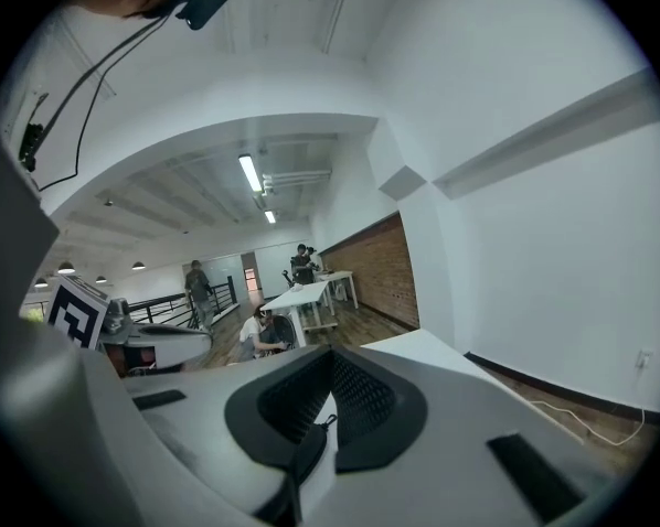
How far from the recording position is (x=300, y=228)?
5306 mm

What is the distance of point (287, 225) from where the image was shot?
5.195 meters

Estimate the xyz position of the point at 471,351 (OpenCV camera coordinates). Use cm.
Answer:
(110.7, 70.2, 98.1)

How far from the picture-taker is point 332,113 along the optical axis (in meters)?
0.930

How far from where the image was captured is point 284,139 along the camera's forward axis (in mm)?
2035

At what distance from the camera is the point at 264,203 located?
3.673 metres

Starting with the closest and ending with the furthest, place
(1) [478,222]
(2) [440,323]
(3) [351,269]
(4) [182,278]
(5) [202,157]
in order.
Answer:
(1) [478,222] → (2) [440,323] → (5) [202,157] → (3) [351,269] → (4) [182,278]

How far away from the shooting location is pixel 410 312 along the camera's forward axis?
67.18 inches

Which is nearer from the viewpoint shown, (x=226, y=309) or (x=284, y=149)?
(x=284, y=149)

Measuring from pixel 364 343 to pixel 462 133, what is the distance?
2.020m

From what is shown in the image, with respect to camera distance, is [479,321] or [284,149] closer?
[479,321]

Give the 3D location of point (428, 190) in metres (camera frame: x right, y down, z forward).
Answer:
(0.683, -0.508, 0.990)

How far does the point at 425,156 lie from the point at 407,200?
0.370m

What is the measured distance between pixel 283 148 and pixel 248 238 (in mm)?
3312

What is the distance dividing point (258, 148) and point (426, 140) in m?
2.291

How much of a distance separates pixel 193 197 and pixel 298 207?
290.5cm

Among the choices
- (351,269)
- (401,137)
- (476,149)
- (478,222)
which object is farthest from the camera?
(351,269)

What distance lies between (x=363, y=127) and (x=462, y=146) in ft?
2.617

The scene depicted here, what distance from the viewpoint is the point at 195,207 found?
11.782 ft

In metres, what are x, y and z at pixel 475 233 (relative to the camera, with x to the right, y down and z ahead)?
(0.961, -0.196, 0.879)

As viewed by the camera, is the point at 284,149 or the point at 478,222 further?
the point at 284,149

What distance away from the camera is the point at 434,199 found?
0.979 m

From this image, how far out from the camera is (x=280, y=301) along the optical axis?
5.343 feet
